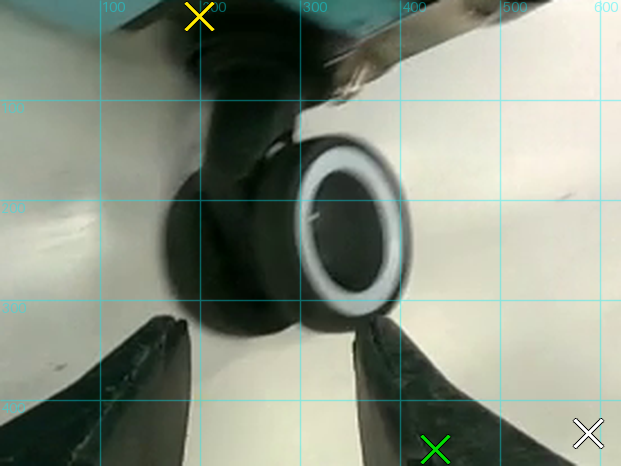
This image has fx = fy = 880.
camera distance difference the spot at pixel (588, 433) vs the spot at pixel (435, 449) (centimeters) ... 30
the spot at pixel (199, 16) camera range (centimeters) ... 23
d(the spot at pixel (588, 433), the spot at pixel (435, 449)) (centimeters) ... 32
